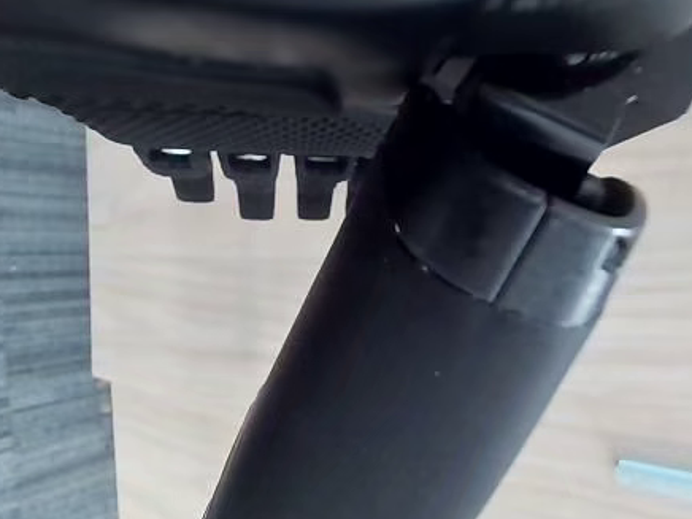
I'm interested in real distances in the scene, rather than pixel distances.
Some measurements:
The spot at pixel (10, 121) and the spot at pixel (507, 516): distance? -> 65.8 centimeters
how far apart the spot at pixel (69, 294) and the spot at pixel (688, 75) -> 67.5 centimeters
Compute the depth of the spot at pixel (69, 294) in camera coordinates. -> 60.2 centimeters
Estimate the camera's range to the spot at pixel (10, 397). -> 54.3 centimeters
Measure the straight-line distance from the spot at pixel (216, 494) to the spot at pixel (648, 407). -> 22.3 centimeters
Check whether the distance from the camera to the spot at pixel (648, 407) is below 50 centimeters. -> Yes
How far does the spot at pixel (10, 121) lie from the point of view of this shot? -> 56.8 centimeters
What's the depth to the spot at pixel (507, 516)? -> 25.8 centimeters
